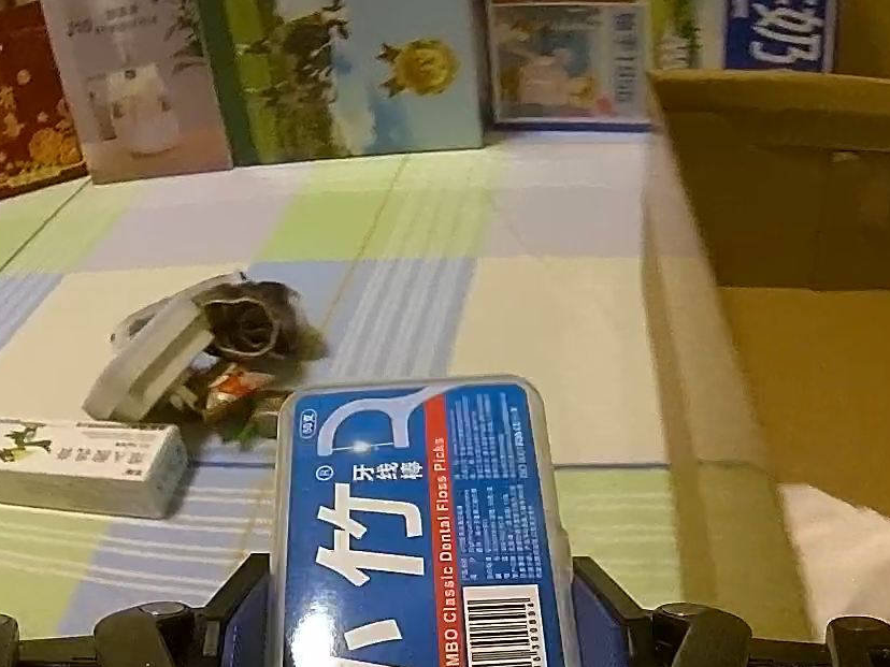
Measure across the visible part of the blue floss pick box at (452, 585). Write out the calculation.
True span ≈ 4.7 cm
Opposite edges: (275, 590), (570, 583)
Span in pixels = √((570 - 275)² + (590 - 583)²) = 295 px
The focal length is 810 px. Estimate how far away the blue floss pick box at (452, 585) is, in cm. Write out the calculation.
Depth = focal length × true span / span in pixels = 810 × 4.7 / 295 = 12.9 cm
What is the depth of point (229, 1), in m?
0.540
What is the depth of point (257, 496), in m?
0.356
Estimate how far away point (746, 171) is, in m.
0.384
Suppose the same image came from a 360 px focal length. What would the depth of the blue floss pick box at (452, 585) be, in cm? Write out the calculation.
Depth = focal length × true span / span in pixels = 360 × 4.7 / 295 = 5.7 cm
